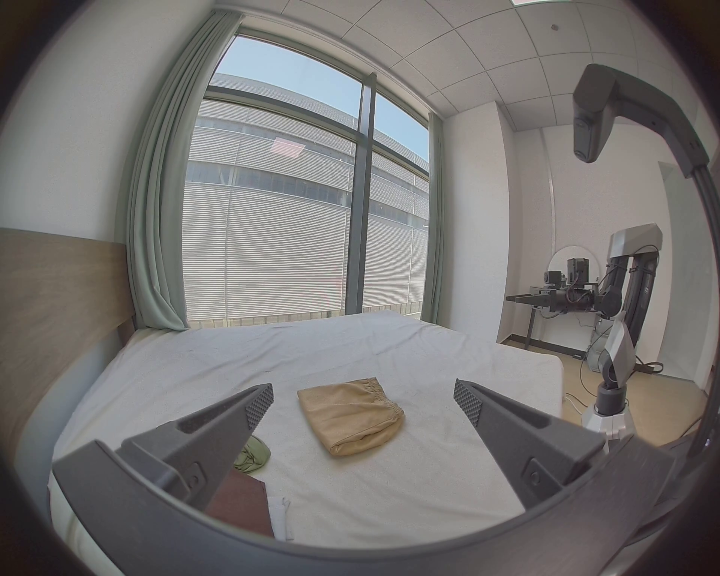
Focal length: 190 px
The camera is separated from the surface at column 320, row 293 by 160 centimeters.
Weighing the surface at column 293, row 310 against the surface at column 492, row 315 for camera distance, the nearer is the surface at column 293, row 310.
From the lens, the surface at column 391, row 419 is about 44 centimeters away.
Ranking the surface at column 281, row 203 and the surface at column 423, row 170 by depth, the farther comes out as the surface at column 423, row 170.
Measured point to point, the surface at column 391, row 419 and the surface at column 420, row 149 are 284 centimeters apart.
